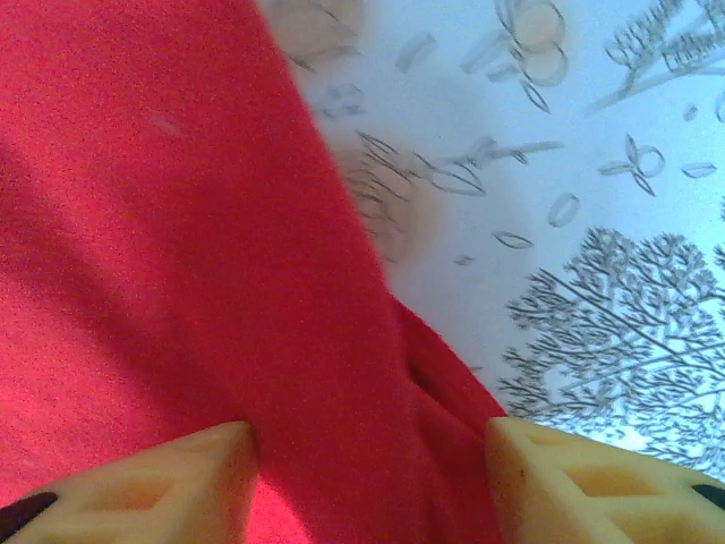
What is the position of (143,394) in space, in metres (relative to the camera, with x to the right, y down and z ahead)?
(-0.047, 0.026, 0.092)

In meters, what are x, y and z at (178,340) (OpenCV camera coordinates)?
(-0.039, 0.014, 0.091)

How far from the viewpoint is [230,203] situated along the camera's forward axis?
85 millimetres

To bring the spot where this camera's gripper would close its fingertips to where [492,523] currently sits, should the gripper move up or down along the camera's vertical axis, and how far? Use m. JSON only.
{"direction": "down", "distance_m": 0.018}

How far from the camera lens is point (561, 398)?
0.10 metres

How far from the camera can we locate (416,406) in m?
0.09

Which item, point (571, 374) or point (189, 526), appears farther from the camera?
point (571, 374)

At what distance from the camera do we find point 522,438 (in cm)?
7.9

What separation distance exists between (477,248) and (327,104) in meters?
0.04

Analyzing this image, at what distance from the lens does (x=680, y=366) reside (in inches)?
3.94

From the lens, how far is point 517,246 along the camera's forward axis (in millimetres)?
95

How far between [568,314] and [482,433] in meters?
0.03

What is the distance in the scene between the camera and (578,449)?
0.243 ft

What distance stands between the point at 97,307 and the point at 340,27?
75mm

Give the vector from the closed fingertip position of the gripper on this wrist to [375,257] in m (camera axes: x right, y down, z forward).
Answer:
(0.001, -0.038, 0.000)

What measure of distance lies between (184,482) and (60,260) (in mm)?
53

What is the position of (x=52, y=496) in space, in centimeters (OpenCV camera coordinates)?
(-4.5, 3.3, 6.3)

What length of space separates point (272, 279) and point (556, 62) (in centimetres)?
7.2

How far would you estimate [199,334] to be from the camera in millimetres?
90

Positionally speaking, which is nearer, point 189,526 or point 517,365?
point 189,526

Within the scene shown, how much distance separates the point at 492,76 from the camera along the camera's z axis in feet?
0.29

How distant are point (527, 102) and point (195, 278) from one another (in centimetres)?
7.6

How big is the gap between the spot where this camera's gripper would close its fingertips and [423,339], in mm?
24

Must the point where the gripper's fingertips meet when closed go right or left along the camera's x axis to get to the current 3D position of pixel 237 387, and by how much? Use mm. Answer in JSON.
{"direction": "left", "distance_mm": 27}
